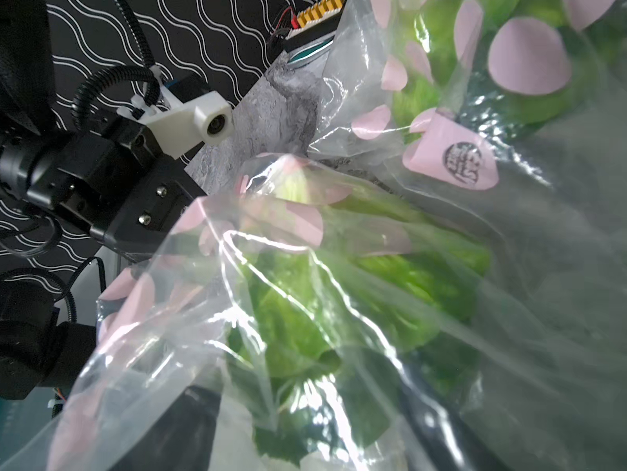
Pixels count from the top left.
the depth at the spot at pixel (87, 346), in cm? 29.6
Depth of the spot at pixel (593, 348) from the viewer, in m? 0.121
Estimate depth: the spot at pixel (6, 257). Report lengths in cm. 46.8
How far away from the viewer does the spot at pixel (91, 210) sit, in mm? 165
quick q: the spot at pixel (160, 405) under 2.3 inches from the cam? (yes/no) No
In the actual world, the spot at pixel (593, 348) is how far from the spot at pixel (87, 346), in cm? 42.6
